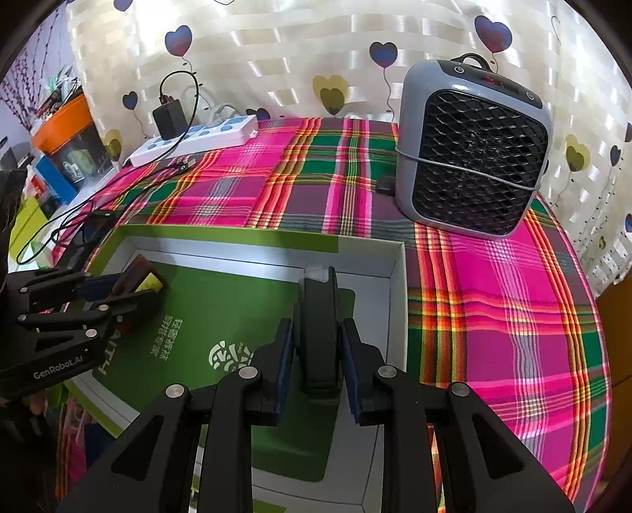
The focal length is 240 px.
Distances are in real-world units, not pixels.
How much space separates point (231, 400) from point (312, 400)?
64 millimetres

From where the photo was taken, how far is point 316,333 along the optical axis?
10.4 cm

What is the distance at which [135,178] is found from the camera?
12.24 inches

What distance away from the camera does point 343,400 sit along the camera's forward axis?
0.113 meters

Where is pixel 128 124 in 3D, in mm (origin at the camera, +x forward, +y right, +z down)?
(345, -403, -305)

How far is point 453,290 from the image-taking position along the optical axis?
14.7 cm

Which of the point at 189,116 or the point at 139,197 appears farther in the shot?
the point at 189,116

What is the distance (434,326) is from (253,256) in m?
0.129

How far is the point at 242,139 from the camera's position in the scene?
0.308 meters

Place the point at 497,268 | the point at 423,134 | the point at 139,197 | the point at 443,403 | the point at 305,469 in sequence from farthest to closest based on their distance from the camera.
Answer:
the point at 139,197 > the point at 497,268 > the point at 423,134 > the point at 305,469 > the point at 443,403

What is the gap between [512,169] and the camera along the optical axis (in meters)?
0.112

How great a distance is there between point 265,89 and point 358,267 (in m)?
0.366

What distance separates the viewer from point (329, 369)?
9.5cm

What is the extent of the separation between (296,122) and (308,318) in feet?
1.179

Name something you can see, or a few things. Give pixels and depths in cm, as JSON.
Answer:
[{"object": "black block", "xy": [318, 328], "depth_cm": 10.5}]

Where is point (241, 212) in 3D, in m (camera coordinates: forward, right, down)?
(0.213, -0.067, -0.047)

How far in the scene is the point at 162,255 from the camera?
18.5 centimetres

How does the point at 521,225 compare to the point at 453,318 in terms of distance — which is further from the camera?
the point at 521,225
